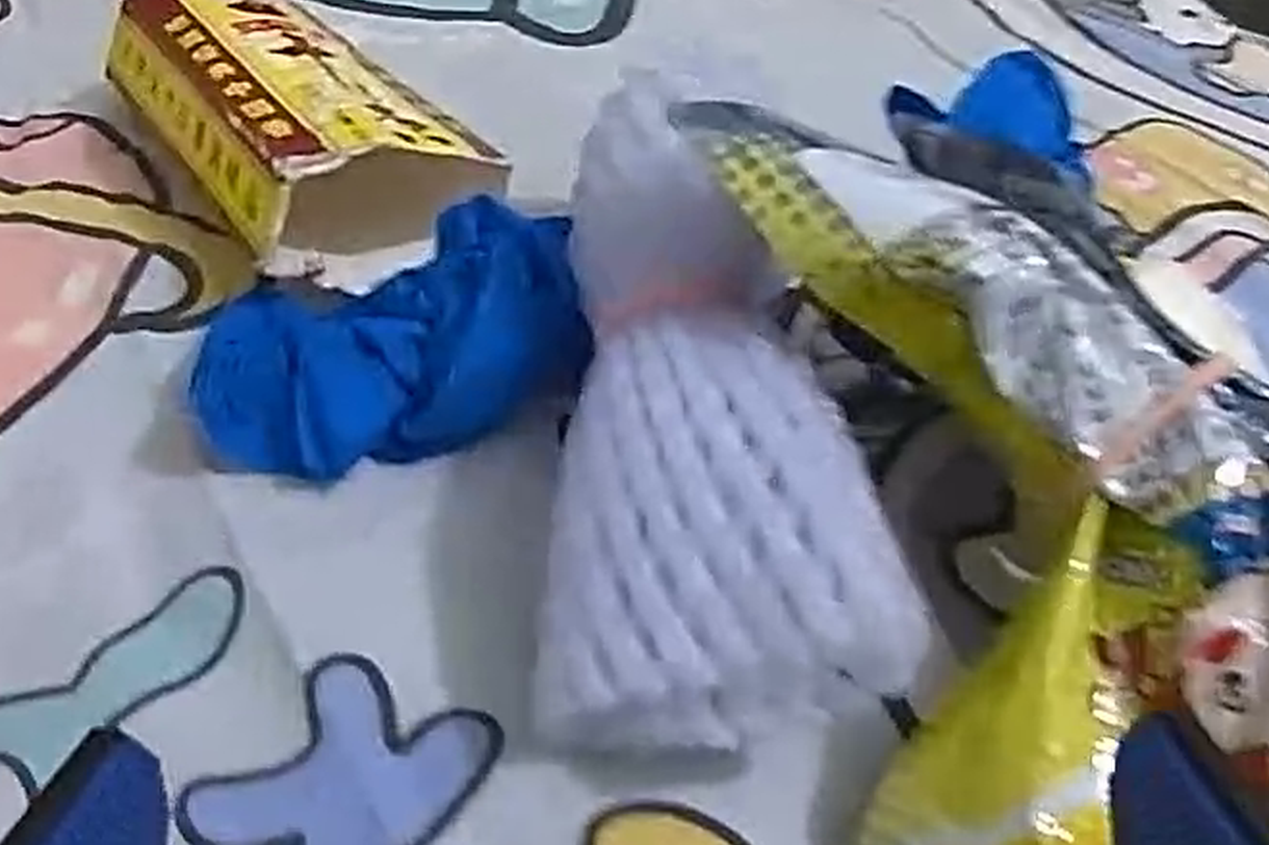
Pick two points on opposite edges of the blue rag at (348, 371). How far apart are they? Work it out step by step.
True span ~ 7.9 cm
Opposite edges: (200, 435), (572, 277)
Span in pixels = sqrt((572 - 200)**2 + (435 - 277)**2) = 404 px
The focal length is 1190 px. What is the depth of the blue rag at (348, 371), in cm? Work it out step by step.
Distance from the camera = focal length * true span / span in pixels = 1190 * 7.9 / 404 = 23.3 cm
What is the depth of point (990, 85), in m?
0.263
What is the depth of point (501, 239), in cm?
22.8
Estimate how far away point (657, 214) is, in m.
0.210
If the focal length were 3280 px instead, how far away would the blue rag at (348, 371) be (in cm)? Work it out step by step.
Distance from the camera = focal length * true span / span in pixels = 3280 * 7.9 / 404 = 64.1 cm
